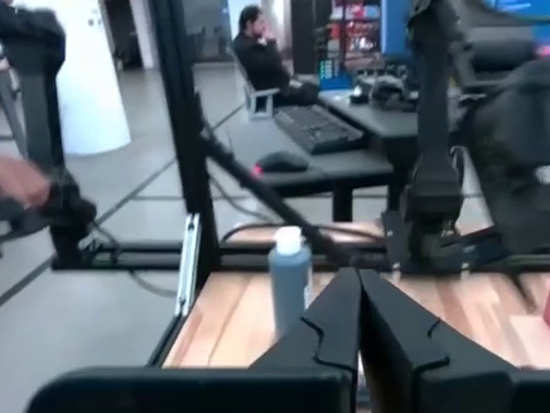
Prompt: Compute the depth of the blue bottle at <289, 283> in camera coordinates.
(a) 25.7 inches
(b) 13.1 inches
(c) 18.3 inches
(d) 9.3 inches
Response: (c) 18.3 inches

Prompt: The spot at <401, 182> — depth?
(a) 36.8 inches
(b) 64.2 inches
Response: (a) 36.8 inches

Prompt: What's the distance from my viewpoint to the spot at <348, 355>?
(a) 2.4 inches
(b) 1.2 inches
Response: (a) 2.4 inches

